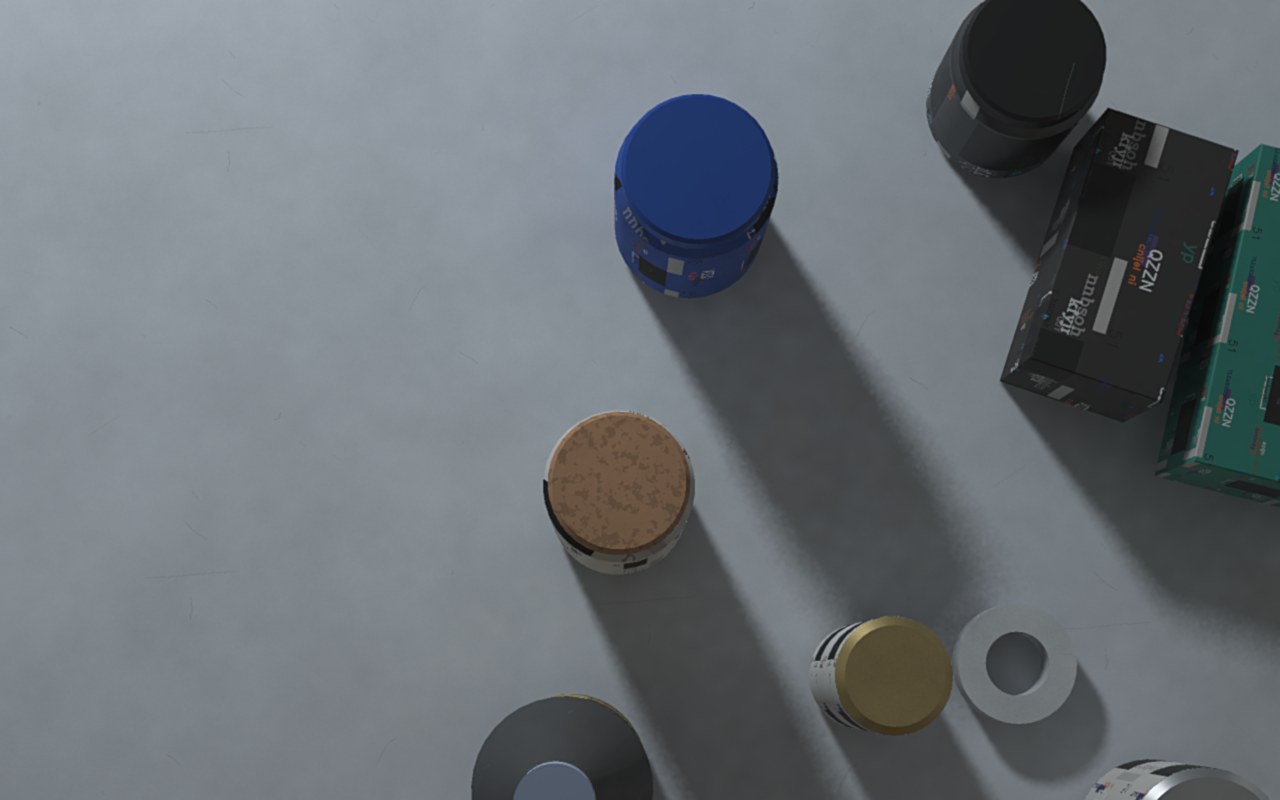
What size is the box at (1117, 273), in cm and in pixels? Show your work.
Physical span: about 14.7 cm
Opposite edges: (1076, 406), (1164, 126)
Apparent span = sqrt((1164 - 1076)^2 + (406 - 126)^2) = 294 px
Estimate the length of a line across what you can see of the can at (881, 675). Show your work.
Physical span: about 5.1 cm
Opposite edges: (881, 618), (881, 733)
Apparent span = 733 - 618 = 115 px
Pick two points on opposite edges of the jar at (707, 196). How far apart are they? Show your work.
Physical span: about 7.7 cm
Opposite edges: (614, 196), (776, 196)
Apparent span = 776 - 614 = 162 px
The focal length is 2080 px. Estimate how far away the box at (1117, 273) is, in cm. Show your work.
Depth = focal length * physical span / apparent span = 2080 * 14.7 / 294 = 104.0 cm
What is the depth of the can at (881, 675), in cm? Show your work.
Depth = focal length * physical span / apparent span = 2080 * 5.1 / 115 = 92.2 cm
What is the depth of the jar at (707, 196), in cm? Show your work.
Depth = focal length * physical span / apparent span = 2080 * 7.7 / 162 = 98.9 cm
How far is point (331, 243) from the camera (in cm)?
108.6
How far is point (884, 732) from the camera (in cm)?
92.6
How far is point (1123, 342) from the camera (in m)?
1.004
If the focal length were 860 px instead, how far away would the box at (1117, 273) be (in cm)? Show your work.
Depth = focal length * physical span / apparent span = 860 * 14.7 / 294 = 43.0 cm
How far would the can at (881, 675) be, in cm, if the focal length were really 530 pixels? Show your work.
Depth = focal length * physical span / apparent span = 530 * 5.1 / 115 = 23.5 cm
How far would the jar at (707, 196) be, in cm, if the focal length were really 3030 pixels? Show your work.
Depth = focal length * physical span / apparent span = 3030 * 7.7 / 162 = 144.0 cm
